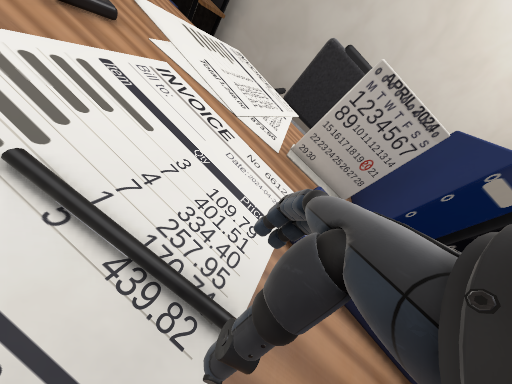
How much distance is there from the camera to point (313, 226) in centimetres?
9.1

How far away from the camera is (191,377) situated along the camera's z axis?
151 mm

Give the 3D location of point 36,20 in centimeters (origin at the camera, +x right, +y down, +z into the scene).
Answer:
(-33.0, -25.8, 27.2)

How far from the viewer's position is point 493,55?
1329 mm

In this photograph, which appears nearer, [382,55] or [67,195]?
[67,195]

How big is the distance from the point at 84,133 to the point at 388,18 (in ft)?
7.040

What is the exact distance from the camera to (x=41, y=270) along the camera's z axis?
13.5 cm

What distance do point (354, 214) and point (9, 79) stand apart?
0.359 m

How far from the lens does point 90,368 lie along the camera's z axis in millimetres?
123

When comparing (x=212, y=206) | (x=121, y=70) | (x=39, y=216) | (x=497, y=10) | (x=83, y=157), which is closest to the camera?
(x=39, y=216)

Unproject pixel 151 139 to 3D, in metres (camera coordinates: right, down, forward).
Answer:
(-0.157, -0.079, 0.271)

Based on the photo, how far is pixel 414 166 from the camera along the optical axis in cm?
56.9

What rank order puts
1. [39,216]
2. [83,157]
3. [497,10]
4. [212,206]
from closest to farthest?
[39,216] → [83,157] → [212,206] → [497,10]

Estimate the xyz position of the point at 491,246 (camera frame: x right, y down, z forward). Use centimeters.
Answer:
(4.6, 1.1, 3.5)

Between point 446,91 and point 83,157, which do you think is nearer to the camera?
point 83,157

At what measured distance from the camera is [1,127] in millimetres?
169

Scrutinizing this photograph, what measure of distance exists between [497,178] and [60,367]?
2.300 feet

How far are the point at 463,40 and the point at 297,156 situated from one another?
6.146ft

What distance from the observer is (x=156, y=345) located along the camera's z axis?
0.489ft

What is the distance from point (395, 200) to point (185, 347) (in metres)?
0.609

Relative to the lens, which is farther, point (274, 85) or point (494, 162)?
point (274, 85)

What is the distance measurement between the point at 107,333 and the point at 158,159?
198mm

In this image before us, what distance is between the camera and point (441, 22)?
1.334 m
